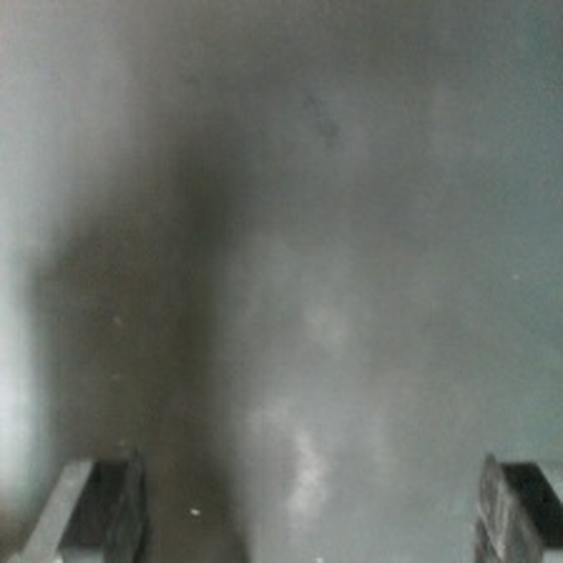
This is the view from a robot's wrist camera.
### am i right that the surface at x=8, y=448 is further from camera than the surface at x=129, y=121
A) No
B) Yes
B

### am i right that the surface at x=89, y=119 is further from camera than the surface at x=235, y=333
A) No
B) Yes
A

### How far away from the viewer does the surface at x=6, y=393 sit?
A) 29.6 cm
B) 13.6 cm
B

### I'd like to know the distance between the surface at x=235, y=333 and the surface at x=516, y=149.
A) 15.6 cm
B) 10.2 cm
B

